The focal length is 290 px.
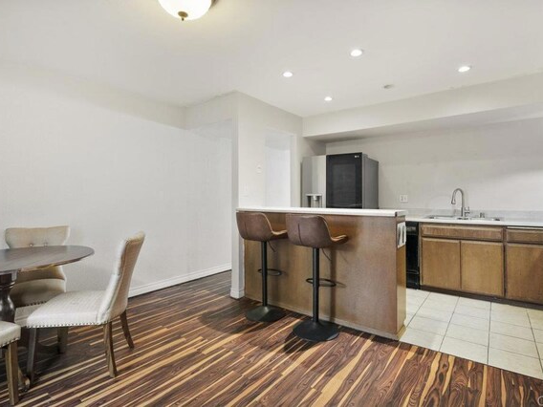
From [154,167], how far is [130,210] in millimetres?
641

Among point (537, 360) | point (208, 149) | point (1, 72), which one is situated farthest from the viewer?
point (208, 149)

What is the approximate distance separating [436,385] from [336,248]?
4.08 feet

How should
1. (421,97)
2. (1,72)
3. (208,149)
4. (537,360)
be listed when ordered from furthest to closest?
1. (208,149)
2. (421,97)
3. (1,72)
4. (537,360)

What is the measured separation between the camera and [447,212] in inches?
159

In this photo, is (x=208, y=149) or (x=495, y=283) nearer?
(x=495, y=283)

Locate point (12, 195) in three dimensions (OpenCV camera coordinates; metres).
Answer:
(-2.43, -0.08, 2.76)

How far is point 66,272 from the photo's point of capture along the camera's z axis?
3068 millimetres

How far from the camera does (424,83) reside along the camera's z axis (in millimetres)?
3215

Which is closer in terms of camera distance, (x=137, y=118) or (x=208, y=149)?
(x=137, y=118)

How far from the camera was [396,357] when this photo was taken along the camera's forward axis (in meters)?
2.15

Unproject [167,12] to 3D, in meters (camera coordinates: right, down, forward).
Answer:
(-0.73, -1.34, 2.04)

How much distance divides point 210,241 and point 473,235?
11.7ft

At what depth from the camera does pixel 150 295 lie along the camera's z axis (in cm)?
366

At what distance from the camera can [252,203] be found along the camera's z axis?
3.68 meters

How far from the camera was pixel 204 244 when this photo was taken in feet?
14.7

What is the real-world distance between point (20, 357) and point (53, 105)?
234cm

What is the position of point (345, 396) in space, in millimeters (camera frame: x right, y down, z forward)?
(455, 1180, 1748)

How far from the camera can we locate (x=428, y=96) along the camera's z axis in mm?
3519

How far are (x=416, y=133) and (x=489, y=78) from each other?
1271mm

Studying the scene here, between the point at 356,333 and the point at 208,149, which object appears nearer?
the point at 356,333

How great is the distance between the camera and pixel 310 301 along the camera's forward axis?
293 centimetres

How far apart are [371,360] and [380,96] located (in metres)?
3.02
